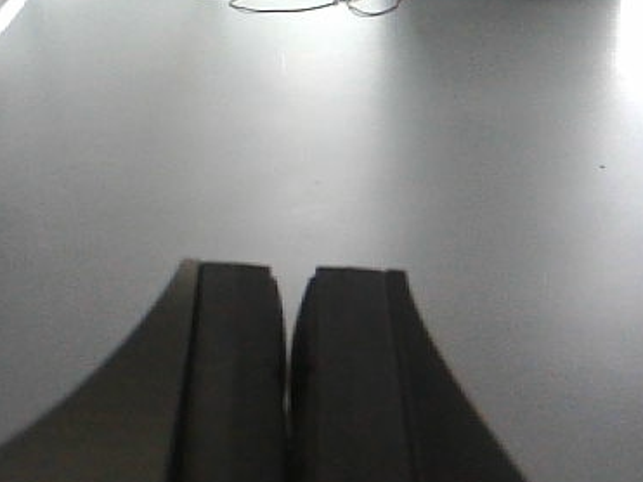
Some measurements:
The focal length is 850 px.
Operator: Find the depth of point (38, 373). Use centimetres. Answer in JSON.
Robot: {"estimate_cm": 152.3}
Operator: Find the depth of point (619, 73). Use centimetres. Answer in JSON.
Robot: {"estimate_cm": 272.0}
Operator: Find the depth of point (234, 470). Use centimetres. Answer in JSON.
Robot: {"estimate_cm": 8.8}
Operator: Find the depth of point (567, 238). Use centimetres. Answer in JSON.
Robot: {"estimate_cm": 188.0}
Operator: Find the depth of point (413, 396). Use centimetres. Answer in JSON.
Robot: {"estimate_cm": 9.7}
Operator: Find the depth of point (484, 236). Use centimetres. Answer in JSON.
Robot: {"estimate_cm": 188.5}
